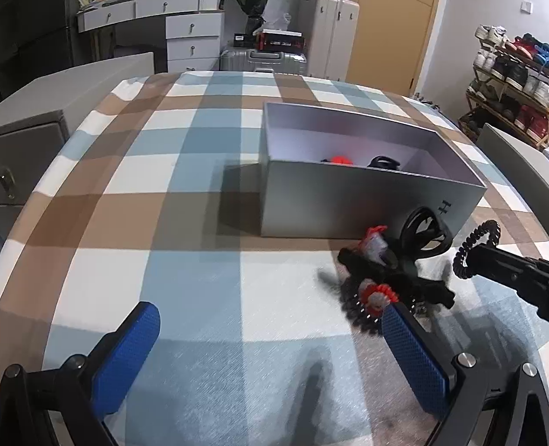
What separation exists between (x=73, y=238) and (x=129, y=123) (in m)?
0.204

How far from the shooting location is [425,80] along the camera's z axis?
6.371 feet

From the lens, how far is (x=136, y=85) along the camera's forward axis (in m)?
0.393

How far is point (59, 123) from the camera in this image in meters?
0.254

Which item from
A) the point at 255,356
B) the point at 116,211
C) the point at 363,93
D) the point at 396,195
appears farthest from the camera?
the point at 363,93

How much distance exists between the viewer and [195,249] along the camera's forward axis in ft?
0.574

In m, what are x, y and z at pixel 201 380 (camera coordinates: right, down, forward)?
(-0.037, 0.080, 0.116)

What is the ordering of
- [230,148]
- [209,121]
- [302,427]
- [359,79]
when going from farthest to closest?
[359,79]
[209,121]
[230,148]
[302,427]

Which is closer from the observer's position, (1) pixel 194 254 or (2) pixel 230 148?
(1) pixel 194 254

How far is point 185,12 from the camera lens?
44.83 inches

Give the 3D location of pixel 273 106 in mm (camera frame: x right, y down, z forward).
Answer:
(0, -99, 212)

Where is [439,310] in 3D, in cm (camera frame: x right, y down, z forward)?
(11.9, 6.2, 15.8)

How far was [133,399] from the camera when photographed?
3.96 inches

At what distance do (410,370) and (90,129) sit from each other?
1.329ft

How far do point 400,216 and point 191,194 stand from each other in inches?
6.58

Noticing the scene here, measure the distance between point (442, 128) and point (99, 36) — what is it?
6.890 ft

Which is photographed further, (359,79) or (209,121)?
(359,79)

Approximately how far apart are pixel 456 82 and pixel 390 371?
2.382 m

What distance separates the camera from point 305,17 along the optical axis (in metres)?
1.371

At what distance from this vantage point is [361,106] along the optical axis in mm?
428

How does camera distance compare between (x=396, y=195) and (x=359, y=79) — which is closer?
(x=396, y=195)

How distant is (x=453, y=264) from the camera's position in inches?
6.53

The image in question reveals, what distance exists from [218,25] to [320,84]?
4.077ft
